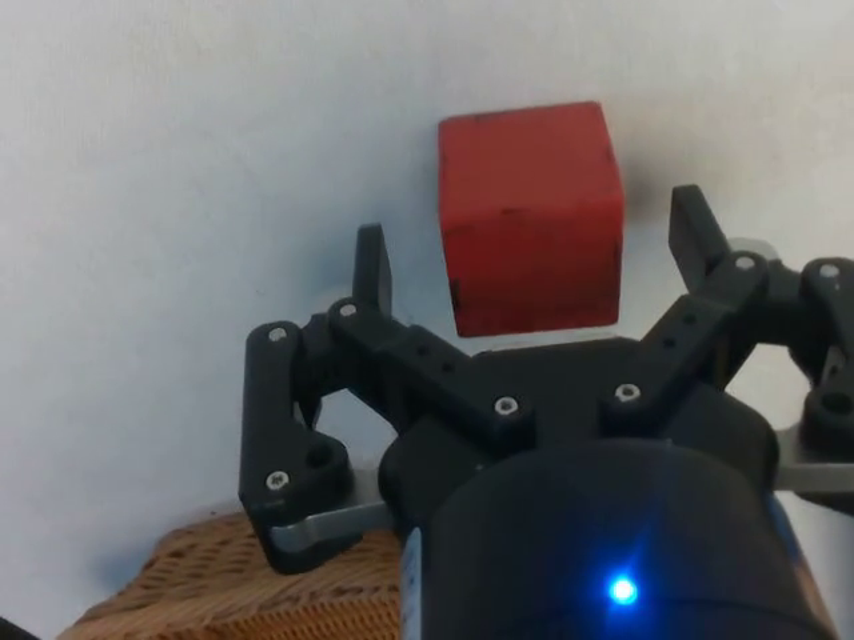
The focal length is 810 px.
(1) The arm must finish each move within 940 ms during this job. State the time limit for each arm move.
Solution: Each arm move must finish within 940 ms.
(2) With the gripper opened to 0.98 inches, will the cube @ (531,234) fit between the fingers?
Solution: nope
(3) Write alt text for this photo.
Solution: A black robotic gripper with open fingers reaches toward a red block on a pale surface, with a woven wicker item below.
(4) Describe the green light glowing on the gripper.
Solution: The glowing light on the gripper is blue, not green.
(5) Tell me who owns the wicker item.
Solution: I can't tell who owns the wicker item from a photo.
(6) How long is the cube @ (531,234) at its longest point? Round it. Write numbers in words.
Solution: three inches
